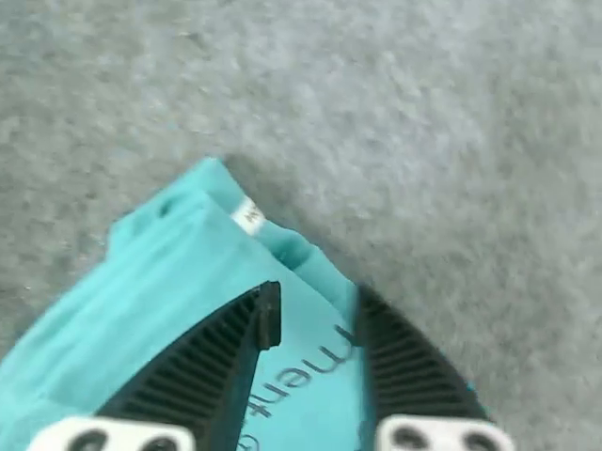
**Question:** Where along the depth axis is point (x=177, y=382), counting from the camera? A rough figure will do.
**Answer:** About 9 centimetres

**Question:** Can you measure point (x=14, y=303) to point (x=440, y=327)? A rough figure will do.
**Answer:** About 18 centimetres

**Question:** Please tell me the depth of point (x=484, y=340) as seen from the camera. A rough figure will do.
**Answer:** About 20 centimetres

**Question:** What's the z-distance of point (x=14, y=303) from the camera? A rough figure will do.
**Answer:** About 17 centimetres

